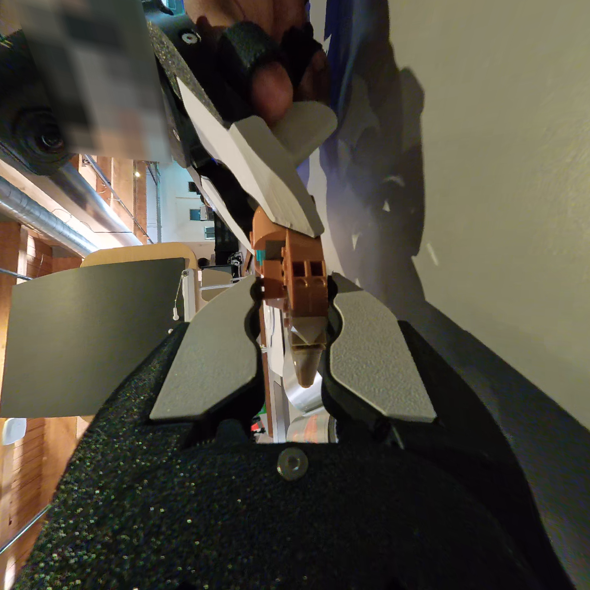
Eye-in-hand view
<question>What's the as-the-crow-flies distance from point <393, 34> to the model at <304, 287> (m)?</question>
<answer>0.140 m</answer>
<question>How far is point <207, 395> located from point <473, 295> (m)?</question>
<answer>0.099 m</answer>
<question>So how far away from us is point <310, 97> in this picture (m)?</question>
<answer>0.151 m</answer>
